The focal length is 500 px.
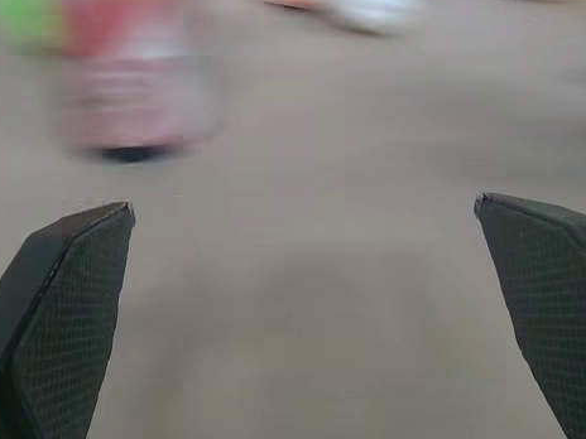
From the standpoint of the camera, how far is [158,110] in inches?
8.14

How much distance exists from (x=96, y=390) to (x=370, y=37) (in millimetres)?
319

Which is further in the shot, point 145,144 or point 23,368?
point 145,144

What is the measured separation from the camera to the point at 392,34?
0.34m

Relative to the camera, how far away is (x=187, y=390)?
4.26 inches

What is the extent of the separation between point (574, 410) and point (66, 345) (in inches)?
2.90

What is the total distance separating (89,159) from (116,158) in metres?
0.01

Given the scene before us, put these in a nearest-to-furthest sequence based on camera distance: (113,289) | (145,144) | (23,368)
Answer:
(23,368) < (113,289) < (145,144)

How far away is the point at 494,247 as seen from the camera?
0.332ft

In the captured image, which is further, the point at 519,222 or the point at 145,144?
the point at 145,144

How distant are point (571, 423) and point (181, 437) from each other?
67 mm

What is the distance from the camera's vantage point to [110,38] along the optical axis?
18.3 centimetres

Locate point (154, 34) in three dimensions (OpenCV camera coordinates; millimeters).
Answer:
(-53, -71, 184)

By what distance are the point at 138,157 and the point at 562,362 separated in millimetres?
184

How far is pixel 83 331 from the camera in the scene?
7.4 cm

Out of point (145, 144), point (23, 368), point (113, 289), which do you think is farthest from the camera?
point (145, 144)

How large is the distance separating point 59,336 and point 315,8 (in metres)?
0.34

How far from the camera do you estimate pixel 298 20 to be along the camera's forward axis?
1.171 feet

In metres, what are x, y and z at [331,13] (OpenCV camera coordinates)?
(0.027, -0.147, 0.348)

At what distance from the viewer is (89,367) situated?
0.248 feet

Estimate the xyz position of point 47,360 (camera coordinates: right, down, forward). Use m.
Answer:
(-0.032, 0.018, 0.063)

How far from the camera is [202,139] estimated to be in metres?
0.23
